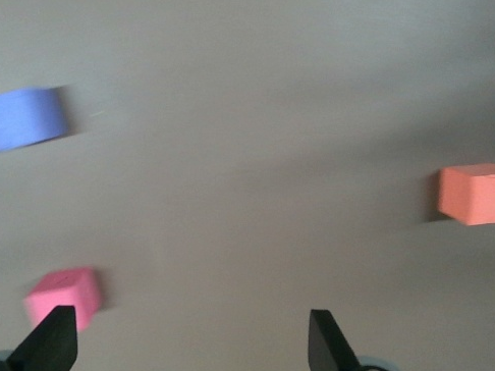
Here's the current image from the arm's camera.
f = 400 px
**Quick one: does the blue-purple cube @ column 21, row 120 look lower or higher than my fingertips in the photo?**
Higher

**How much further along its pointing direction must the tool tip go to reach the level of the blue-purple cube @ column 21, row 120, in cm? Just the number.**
27.6

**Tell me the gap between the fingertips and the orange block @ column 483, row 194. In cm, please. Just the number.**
43.4

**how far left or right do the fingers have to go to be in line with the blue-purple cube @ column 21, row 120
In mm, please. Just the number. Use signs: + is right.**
-205

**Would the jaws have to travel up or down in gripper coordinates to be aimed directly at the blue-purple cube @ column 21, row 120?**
up

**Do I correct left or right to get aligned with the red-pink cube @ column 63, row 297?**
left

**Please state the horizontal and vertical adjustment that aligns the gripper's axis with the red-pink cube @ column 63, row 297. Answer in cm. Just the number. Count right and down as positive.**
[-18.0, 10.7]

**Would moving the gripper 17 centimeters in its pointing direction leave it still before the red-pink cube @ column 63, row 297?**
Yep

